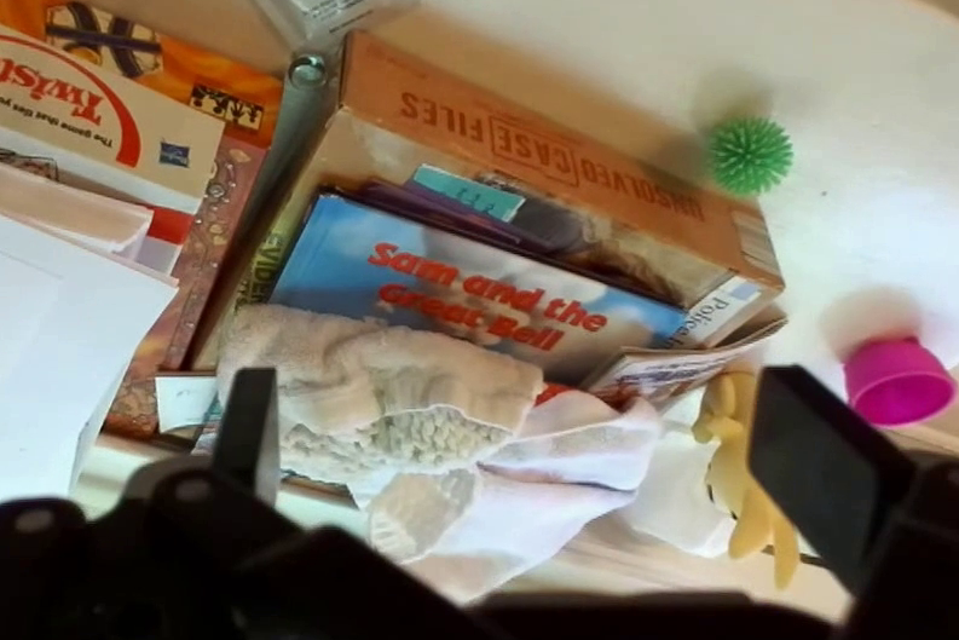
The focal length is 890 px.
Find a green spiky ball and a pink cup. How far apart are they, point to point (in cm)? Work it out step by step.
Green spiky ball: pixel (750, 155), depth ≈ 44.2 cm
Pink cup: pixel (900, 379), depth ≈ 53.9 cm
Offset in the image plane ≈ 18.2 cm
Depth offset = 53.9 − 44.2 = 9.7 cm
Distance = √(offset in the image plane² + depth offset²) = √(18.2² + 9.7²) = 20.6 cm
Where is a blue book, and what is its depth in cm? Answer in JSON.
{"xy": [469, 283], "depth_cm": 43.9}
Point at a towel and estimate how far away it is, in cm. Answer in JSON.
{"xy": [374, 375], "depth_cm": 43.7}
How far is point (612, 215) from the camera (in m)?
0.417
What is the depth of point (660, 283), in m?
0.447
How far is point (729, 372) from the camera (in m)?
0.568
